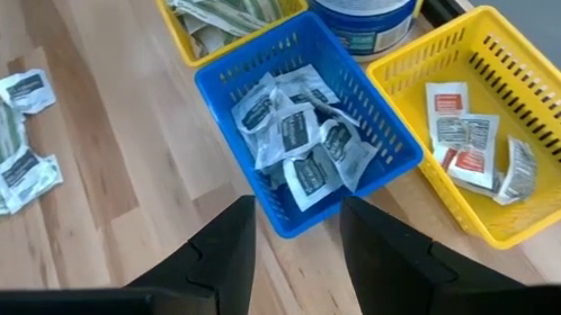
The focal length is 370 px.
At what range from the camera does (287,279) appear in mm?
288

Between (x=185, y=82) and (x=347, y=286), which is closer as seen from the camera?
(x=347, y=286)

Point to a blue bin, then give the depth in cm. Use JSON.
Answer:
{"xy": [385, 128], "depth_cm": 27.2}

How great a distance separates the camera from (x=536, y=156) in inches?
11.36

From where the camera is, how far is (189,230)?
1.015ft

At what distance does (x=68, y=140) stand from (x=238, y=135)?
0.182 meters

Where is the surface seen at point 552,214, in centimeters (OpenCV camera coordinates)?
(16.6, 3.5, 22.7)

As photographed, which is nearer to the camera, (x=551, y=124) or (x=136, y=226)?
(x=551, y=124)

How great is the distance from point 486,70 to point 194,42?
0.256 meters

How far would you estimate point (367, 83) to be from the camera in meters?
0.268

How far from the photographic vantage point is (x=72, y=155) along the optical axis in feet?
1.132

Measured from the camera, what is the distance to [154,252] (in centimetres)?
30.6

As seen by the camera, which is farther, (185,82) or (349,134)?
(185,82)

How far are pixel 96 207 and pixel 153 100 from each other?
0.115 meters

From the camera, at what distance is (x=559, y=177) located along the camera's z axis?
0.281 meters

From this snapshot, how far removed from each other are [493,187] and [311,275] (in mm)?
155

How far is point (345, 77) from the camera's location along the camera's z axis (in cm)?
29.4

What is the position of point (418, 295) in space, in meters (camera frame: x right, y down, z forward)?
(0.023, 0.023, 0.063)
